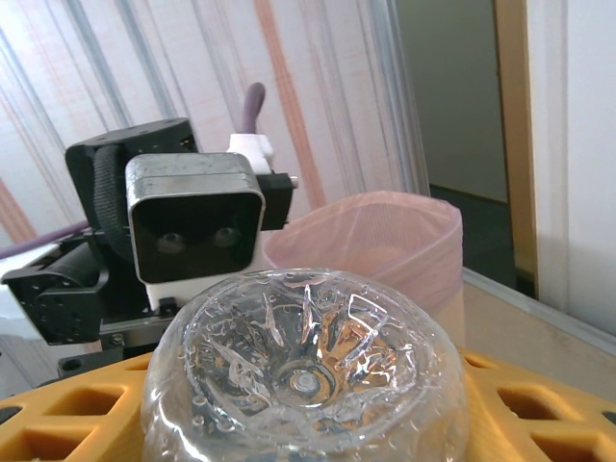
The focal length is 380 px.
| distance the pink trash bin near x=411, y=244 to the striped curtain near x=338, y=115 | 13.4 inches. |
